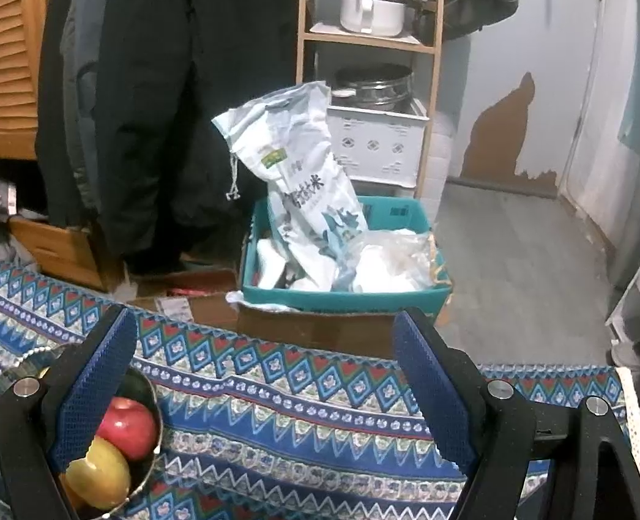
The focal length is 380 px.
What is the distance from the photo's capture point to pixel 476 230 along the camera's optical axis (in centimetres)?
141.3

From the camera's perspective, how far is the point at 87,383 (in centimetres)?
7.3

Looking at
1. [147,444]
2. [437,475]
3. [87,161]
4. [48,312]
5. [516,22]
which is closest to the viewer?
[147,444]

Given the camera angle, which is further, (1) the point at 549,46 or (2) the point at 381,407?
(1) the point at 549,46

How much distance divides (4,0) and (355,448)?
3.375 feet

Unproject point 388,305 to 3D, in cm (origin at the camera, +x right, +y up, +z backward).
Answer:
(11.4, -7.6, -61.8)

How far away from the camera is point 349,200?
0.732 meters

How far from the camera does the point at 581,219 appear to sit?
1.513m

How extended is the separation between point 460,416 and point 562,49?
181.5cm

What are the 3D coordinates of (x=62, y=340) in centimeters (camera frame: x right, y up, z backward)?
(-36.1, -12.9, -44.4)

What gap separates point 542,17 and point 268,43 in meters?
1.312

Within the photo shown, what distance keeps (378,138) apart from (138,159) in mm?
477

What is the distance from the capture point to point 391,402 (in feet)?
1.415

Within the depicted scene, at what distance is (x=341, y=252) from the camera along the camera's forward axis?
656 mm

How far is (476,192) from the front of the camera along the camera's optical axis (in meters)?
1.656

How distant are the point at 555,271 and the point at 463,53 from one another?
2.829 ft

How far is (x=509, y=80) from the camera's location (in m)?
1.355

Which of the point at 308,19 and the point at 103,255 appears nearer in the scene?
the point at 308,19

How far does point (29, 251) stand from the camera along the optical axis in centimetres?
88.7

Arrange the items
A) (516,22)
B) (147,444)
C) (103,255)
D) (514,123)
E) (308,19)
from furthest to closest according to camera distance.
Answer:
1. (514,123)
2. (516,22)
3. (103,255)
4. (308,19)
5. (147,444)

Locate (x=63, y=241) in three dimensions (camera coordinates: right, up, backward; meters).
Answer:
(-0.682, 0.031, -0.846)

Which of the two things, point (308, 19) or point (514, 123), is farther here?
point (514, 123)

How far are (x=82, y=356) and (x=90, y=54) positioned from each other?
2.069ft
